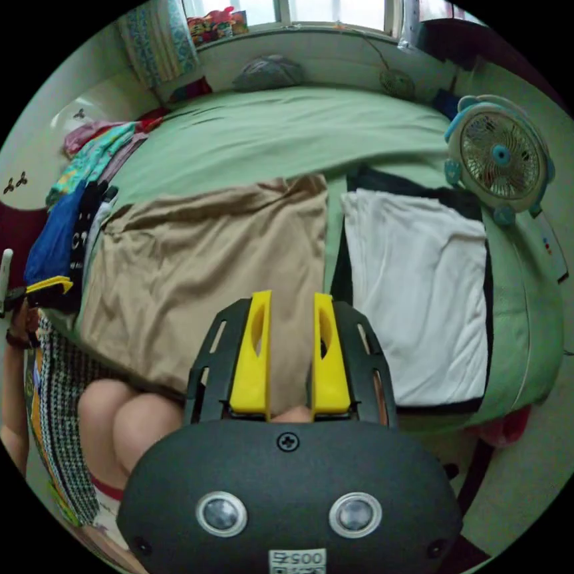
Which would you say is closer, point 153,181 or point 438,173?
point 438,173

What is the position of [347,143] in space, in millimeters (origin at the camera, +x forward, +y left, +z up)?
(393, -152, 375)

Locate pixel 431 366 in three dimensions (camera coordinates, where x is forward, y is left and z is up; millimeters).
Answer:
(187, -190, -100)

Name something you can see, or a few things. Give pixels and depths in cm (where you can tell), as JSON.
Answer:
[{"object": "white garment", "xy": [420, 296], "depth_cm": 21.8}, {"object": "small fan", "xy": [499, 156]}]

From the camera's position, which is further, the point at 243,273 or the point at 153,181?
the point at 153,181

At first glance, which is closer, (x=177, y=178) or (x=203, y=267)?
(x=203, y=267)

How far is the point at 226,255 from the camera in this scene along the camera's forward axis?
30.3 centimetres

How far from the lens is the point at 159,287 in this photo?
0.966 feet

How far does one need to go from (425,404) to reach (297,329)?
0.20 metres

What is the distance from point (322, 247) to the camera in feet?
0.92

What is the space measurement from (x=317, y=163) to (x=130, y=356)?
547 mm

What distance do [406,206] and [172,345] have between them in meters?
0.44

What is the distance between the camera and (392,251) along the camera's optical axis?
242 mm

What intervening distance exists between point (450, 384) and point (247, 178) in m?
0.53

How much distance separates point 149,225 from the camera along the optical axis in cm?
34.1

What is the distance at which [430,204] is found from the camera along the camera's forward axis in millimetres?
262

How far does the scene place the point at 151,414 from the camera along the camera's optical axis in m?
0.22

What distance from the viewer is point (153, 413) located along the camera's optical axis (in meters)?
0.22
